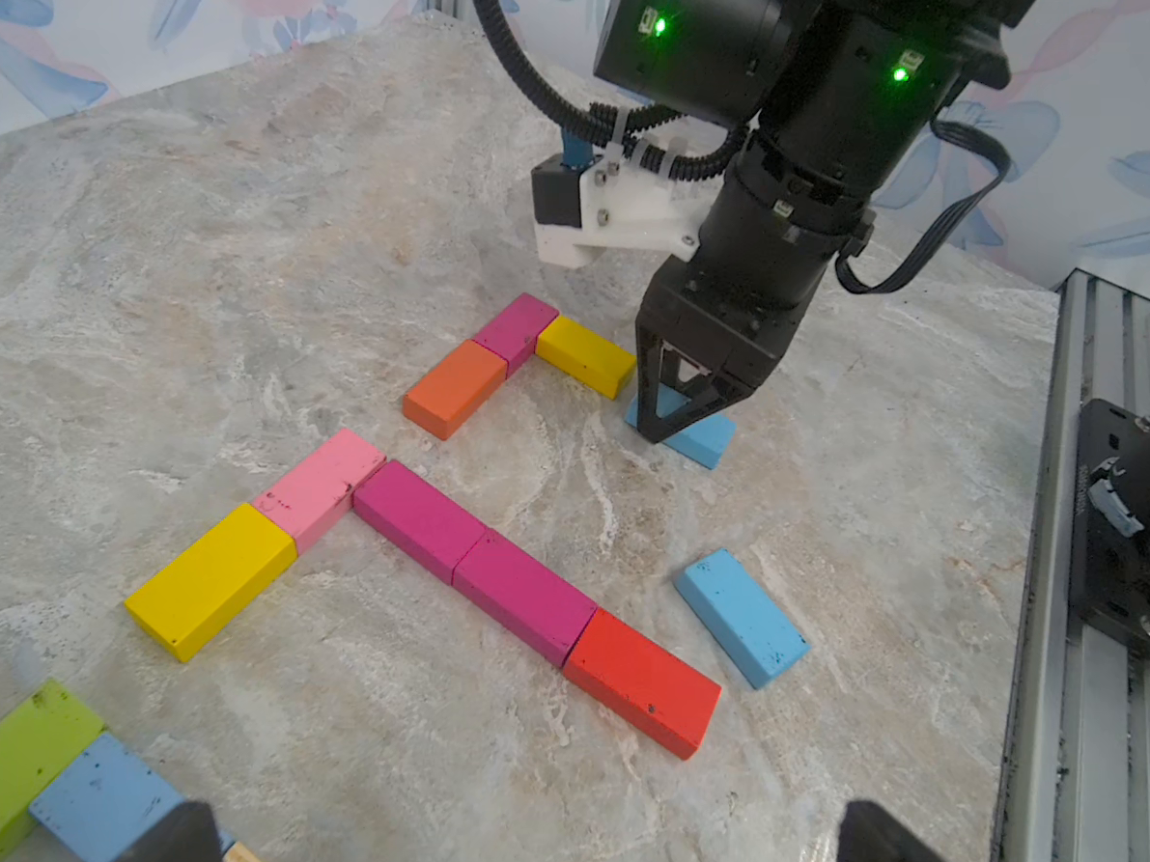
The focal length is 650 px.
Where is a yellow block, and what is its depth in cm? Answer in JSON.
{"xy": [206, 586], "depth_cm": 26.4}
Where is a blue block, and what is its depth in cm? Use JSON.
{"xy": [720, 590], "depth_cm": 30.1}
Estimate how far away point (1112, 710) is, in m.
0.310
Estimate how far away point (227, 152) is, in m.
0.493
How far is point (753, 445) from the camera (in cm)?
38.5
